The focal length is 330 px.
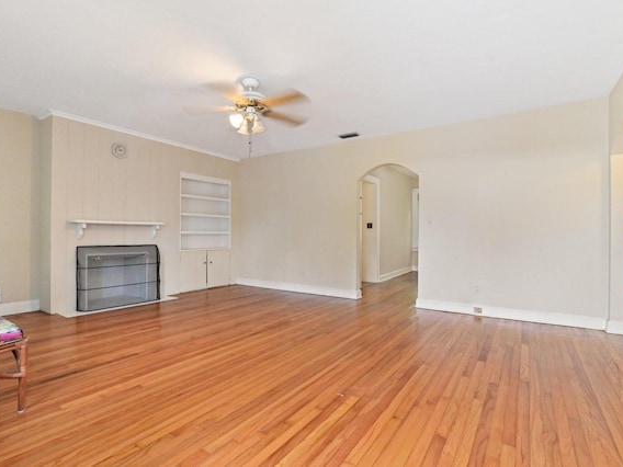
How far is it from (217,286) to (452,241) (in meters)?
4.50

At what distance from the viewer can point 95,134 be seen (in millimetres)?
4795

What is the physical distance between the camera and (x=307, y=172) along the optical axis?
620cm

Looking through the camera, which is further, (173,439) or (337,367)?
(337,367)

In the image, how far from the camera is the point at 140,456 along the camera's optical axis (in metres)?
1.64

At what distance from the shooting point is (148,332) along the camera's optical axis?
3.67 m

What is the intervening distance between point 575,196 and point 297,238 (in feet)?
13.7

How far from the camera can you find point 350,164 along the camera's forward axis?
18.8 ft

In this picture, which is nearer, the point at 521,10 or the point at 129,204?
the point at 521,10

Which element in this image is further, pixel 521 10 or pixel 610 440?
pixel 521 10

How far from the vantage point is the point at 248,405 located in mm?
2161

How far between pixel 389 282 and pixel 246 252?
3285 millimetres

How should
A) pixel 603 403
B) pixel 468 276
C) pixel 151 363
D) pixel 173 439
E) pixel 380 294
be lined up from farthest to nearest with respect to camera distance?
pixel 380 294 → pixel 468 276 → pixel 151 363 → pixel 603 403 → pixel 173 439

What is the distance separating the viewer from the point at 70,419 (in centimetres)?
194

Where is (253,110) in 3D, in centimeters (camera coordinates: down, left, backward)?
(-132, 62, -347)

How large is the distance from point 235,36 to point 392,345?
10.4 feet

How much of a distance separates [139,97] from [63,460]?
365 cm

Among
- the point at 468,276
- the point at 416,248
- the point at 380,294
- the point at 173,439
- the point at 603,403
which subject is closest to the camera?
the point at 173,439

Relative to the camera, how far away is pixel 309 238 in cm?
618

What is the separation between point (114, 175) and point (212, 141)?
1.68m

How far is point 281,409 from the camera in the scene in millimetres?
2113

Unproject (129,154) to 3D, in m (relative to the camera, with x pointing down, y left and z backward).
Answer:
(-1.29, 2.94, -5.22)

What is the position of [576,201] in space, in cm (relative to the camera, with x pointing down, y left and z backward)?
(-40, -323, -409)
